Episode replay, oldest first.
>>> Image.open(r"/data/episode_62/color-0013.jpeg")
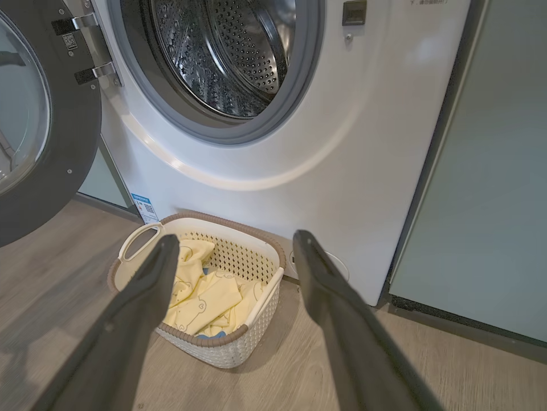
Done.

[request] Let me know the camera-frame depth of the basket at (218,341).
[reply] 35.2 centimetres.
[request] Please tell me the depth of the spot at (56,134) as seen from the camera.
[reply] 39.5 centimetres.
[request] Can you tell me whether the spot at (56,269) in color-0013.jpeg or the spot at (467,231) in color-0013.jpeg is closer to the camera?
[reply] The spot at (467,231) in color-0013.jpeg.
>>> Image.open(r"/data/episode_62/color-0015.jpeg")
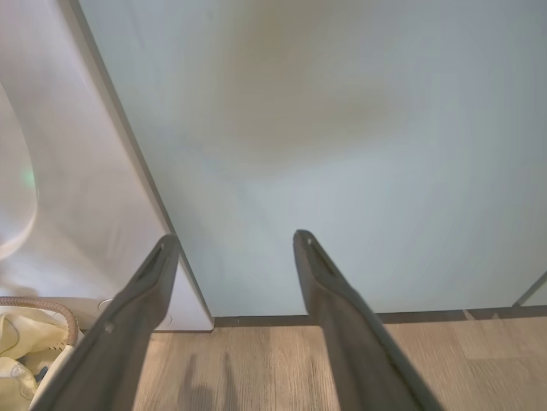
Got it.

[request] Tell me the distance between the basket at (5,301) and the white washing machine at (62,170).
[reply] 32.0 centimetres.
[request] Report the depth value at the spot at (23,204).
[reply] 25.1 centimetres.
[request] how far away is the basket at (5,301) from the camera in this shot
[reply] 35.7 centimetres.
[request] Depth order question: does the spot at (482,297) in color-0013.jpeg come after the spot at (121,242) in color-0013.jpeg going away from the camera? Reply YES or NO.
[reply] NO.
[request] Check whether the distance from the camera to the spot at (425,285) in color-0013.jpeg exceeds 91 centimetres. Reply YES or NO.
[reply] NO.
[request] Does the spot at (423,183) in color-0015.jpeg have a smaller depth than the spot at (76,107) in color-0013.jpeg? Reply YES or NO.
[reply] YES.
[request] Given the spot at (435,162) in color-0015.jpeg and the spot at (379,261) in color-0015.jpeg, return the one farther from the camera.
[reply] The spot at (379,261) in color-0015.jpeg.
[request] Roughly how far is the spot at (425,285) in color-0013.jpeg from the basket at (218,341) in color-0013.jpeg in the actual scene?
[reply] 31.8 centimetres.
